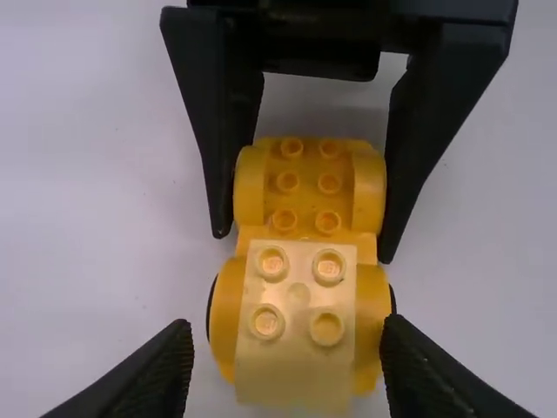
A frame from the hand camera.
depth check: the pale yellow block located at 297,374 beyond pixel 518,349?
nope
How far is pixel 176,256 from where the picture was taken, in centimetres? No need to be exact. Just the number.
15
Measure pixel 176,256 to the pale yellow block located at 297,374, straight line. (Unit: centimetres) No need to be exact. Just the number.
8
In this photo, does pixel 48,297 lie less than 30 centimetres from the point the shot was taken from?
yep
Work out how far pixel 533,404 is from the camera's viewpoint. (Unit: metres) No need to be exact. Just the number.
0.12
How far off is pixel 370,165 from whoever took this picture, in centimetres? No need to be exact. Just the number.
12
